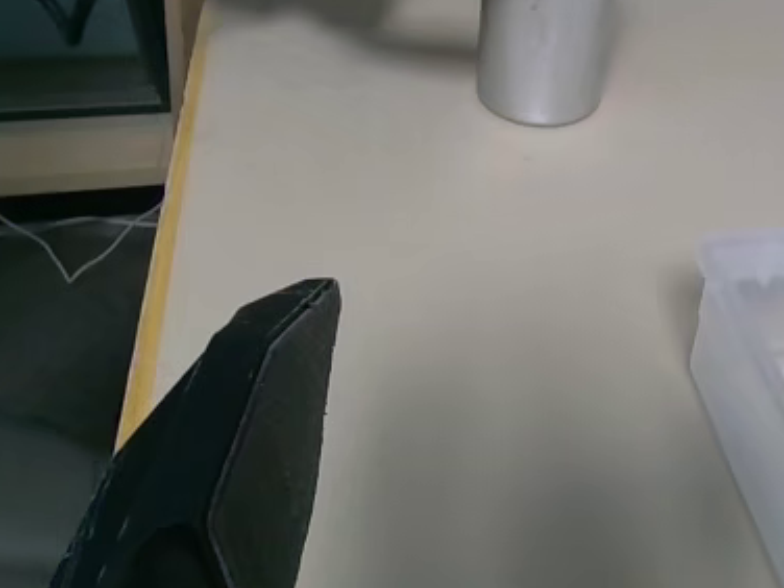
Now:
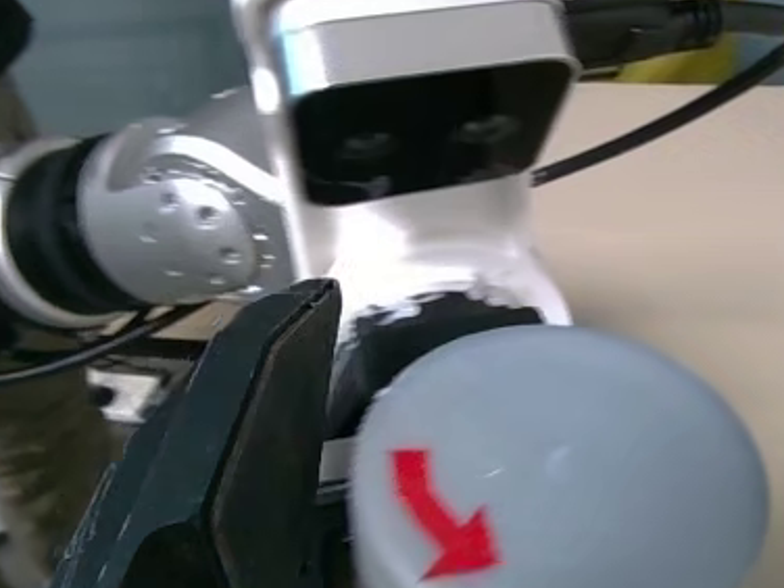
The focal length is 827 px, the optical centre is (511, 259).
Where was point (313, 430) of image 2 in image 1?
on the gripper
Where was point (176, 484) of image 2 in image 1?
on the gripper
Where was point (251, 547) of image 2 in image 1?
on the gripper
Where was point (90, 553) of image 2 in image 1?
on the gripper
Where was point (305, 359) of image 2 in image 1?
on the gripper
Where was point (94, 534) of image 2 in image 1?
on the gripper
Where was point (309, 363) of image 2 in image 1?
on the gripper
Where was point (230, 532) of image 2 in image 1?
on the gripper
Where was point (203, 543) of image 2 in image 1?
on the gripper
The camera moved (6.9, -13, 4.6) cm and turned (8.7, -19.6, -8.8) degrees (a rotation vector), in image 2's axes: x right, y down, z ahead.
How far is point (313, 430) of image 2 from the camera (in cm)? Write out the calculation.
Same point in image 1: it moves with the camera, so can't triangulate
Depth by eye ≈ 10.9 cm
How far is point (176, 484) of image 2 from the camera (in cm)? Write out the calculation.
Same point in image 1: it moves with the camera, so can't triangulate
Depth by eye ≈ 7.7 cm
